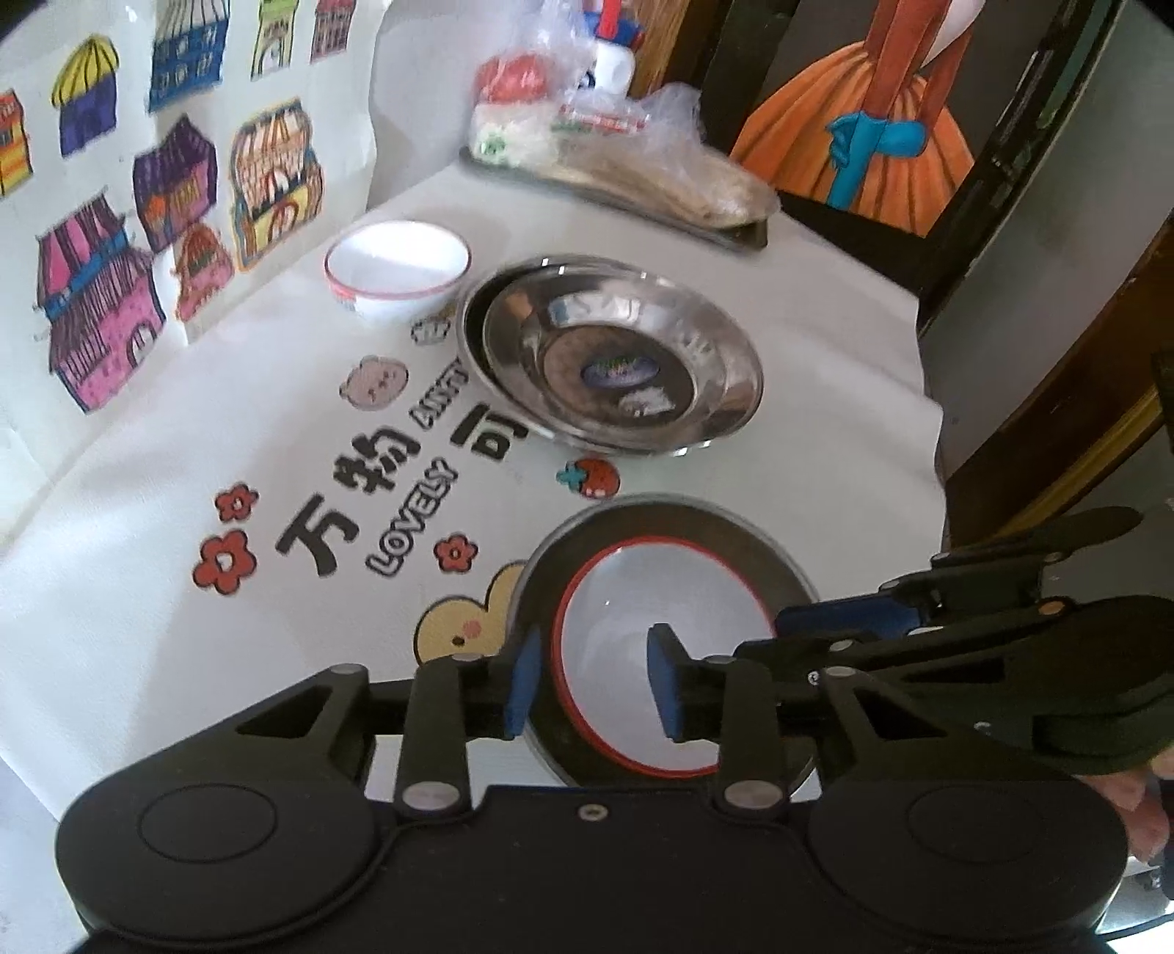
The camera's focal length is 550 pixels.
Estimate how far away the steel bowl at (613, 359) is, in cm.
29.4
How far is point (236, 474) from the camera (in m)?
0.22
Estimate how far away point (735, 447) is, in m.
0.31
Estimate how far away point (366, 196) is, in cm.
35.5
